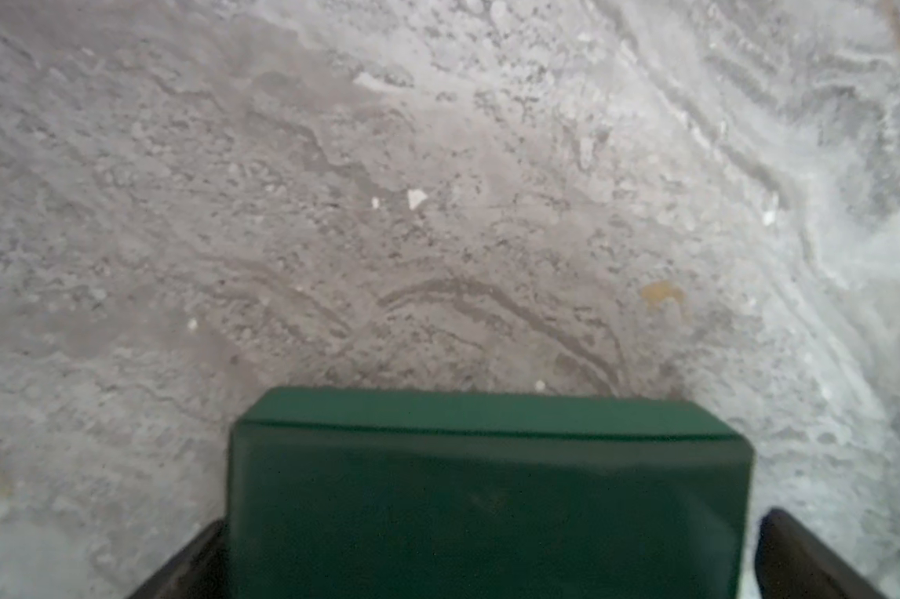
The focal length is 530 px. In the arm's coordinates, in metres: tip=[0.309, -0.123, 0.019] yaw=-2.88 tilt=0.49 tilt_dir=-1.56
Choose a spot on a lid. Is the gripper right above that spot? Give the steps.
Lid: at (486, 466)
Where the gripper would land: (500, 538)
Error right in the image: about -0.004 m
Error up in the image: about 0.019 m
Image right, in the arm's axes = (cos(yaw), sin(yaw)) = (cos(-2.88), sin(-2.88)) = (-0.966, -0.259)
Image up, in the arm's axes = (-sin(yaw), cos(yaw)) = (0.259, -0.966)
Move = error right * image right + error up * image up = -0.004 * (-0.966, -0.259) + 0.019 * (0.259, -0.966) = (0.009, -0.017) m
Target = tip + move = (0.309, -0.123) + (0.009, -0.017) = (0.318, -0.140) m
Length of the move = sqrt(0.009^2 + (-0.017)^2) = 0.019 m
Lined up (within 0.02 m)? 0.019 < 0.02, so yes
